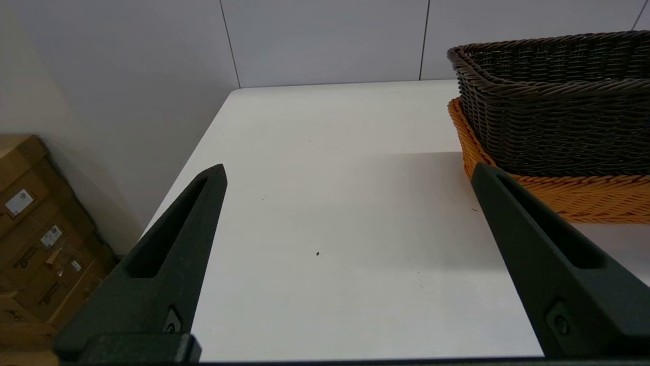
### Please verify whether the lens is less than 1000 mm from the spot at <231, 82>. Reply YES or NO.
YES

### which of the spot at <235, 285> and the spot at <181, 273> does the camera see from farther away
The farther one is the spot at <235, 285>.

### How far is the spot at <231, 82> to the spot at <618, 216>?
Around 710 mm, point to point.

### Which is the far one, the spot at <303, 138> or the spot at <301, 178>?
It's the spot at <303, 138>.

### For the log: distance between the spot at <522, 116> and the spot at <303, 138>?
I'd say 341 mm.

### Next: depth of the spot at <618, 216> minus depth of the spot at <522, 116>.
By about 67 mm.

